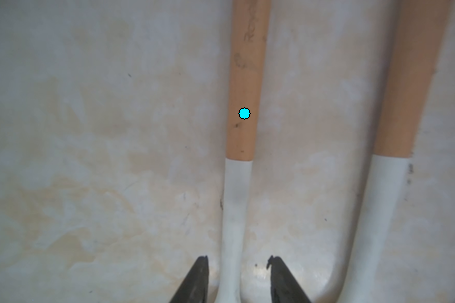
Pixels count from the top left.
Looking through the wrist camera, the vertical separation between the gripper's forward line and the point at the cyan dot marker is 2.7 in up.
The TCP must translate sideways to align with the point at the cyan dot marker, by 0.2 in right.
